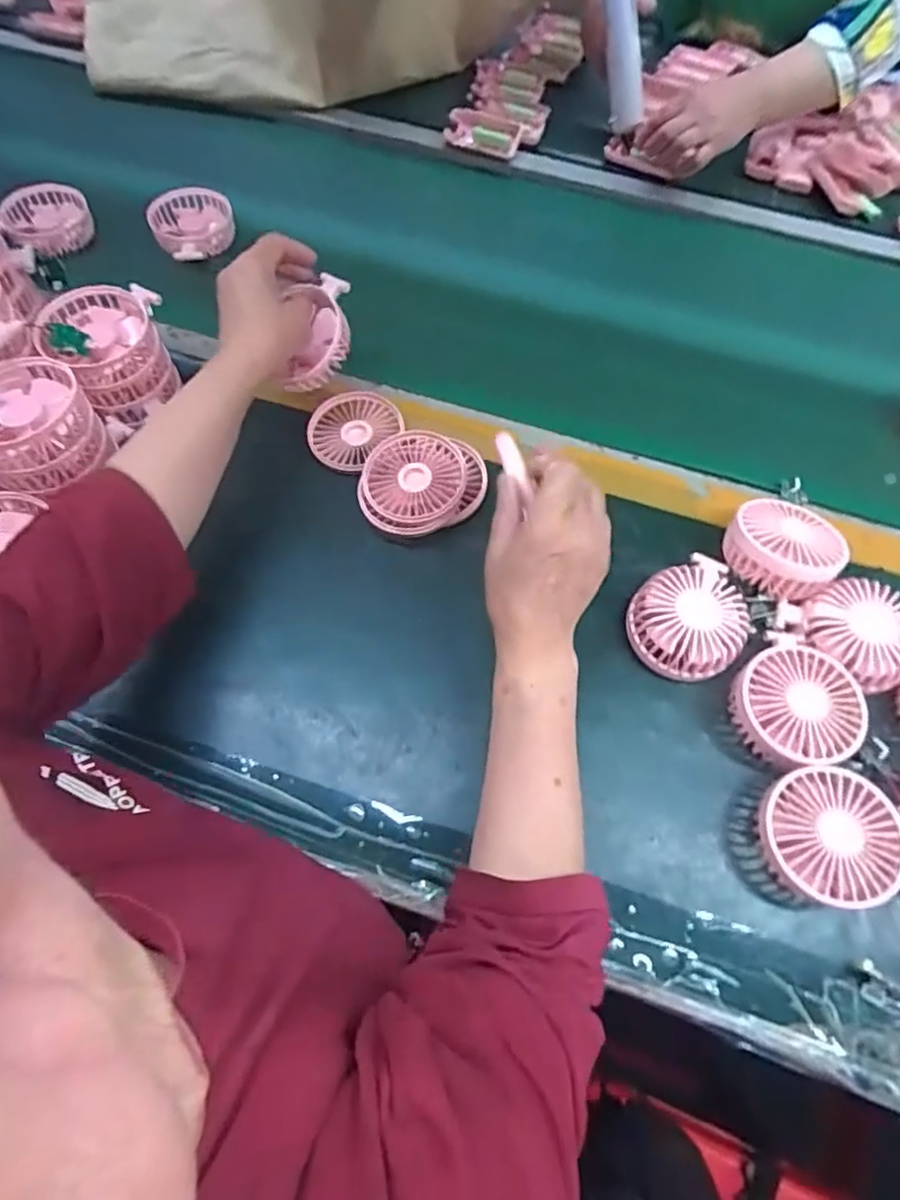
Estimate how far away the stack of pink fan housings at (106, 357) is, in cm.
56.5
